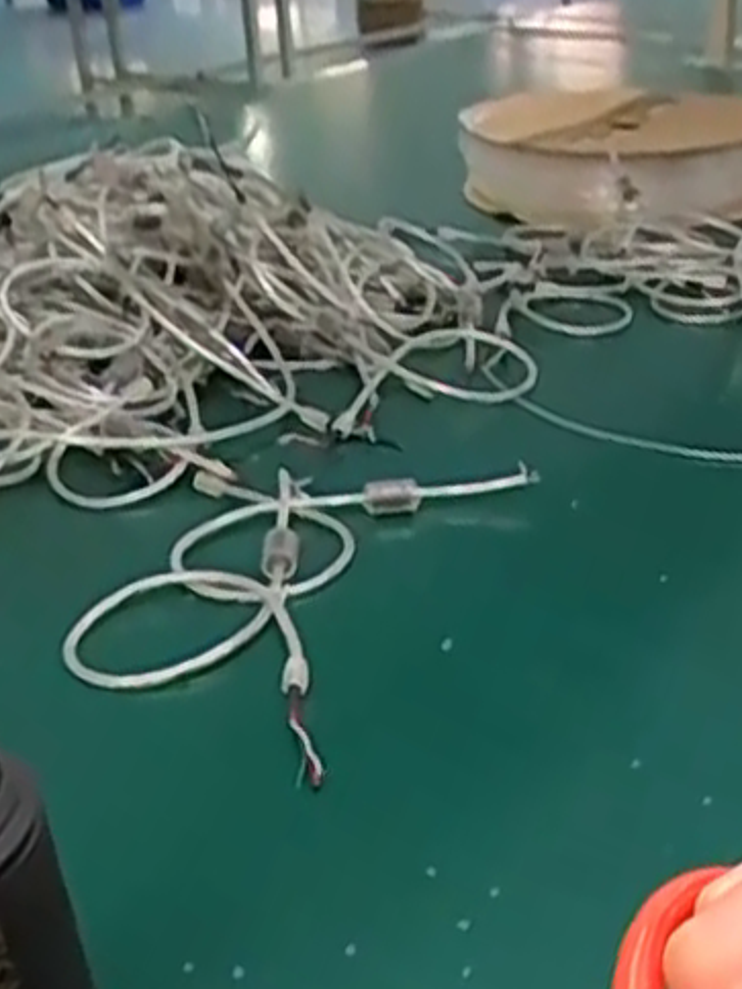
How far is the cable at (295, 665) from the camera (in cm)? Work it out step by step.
Edge pixels: (521, 465), (303, 776)
Actual span ≈ 17.2 cm
Span in the image = √((521 − 303)² + (776 − 465)²) = 380 px
Focal length ≈ 1320 px
Depth = focal length × actual span / span in the image = 1320 × 17.2 / 380 = 59.7 cm
